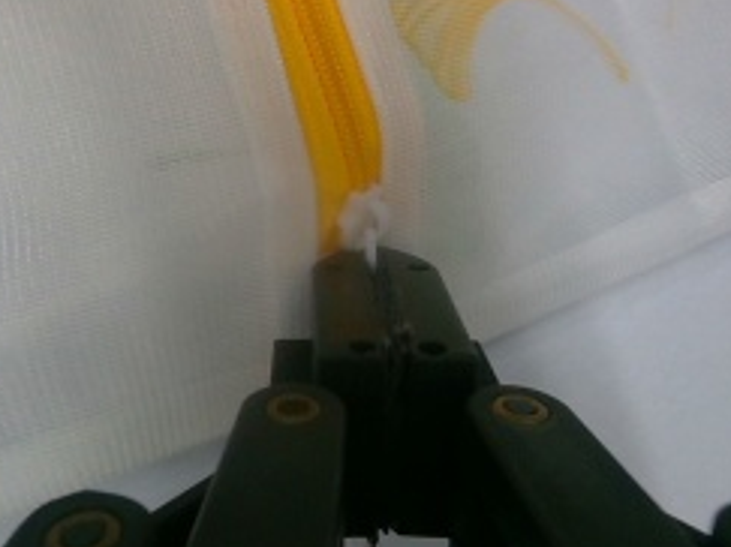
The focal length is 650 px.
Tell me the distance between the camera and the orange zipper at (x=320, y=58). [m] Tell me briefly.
It's roughly 0.106 m from the lens.
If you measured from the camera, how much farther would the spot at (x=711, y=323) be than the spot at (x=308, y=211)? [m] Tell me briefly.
0.055 m farther.
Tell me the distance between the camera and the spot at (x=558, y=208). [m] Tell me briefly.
I'd estimate 0.150 m.
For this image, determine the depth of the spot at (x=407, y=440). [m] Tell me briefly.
0.080 m.
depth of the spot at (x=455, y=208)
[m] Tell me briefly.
Maybe 0.140 m.
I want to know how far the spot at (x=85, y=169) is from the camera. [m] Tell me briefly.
About 0.094 m from the camera.
